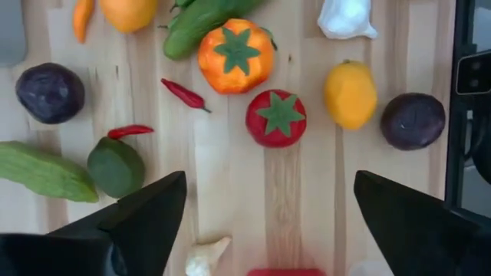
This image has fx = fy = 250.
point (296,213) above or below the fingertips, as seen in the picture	Below.
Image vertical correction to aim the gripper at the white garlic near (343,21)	Up.
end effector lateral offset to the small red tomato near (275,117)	Right: 16 mm.
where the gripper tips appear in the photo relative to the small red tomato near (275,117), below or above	Below.
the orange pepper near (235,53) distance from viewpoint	245 mm.
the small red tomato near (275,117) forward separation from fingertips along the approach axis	145 mm.
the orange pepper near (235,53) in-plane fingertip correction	Left: 23 mm, up: 53 mm.
